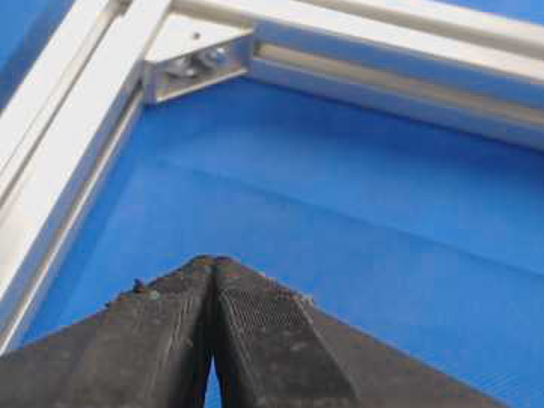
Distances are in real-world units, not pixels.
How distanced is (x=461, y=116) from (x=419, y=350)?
3.63 inches

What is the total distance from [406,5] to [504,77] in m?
0.04

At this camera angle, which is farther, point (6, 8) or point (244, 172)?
point (6, 8)

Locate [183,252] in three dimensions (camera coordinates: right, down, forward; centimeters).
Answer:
(-2.6, 1.4, 28.0)

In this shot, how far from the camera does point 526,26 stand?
0.33m

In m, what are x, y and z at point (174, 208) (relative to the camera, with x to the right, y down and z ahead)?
(-0.030, 0.001, 0.292)

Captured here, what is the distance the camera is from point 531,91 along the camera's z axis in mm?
314

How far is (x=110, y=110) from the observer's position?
0.28 meters

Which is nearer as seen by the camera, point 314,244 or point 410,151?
point 314,244

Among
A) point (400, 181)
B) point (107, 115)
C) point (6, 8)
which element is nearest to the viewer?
point (107, 115)

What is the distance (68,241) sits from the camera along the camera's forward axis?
27.2 cm

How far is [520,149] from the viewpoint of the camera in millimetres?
328

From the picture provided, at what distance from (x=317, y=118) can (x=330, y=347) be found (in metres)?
0.23

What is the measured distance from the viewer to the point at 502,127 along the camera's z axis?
32.4cm

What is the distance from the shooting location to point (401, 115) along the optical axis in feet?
1.09

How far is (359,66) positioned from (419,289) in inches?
3.36

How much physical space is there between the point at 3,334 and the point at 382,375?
16.9 centimetres

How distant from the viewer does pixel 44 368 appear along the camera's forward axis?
9.0 centimetres

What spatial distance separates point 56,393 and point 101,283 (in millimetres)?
190

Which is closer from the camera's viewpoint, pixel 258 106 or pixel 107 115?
pixel 107 115

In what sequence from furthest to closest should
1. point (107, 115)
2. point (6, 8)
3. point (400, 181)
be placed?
point (6, 8), point (400, 181), point (107, 115)

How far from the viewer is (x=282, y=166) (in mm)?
309

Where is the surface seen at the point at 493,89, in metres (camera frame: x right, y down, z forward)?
(0.072, -0.037, 0.320)
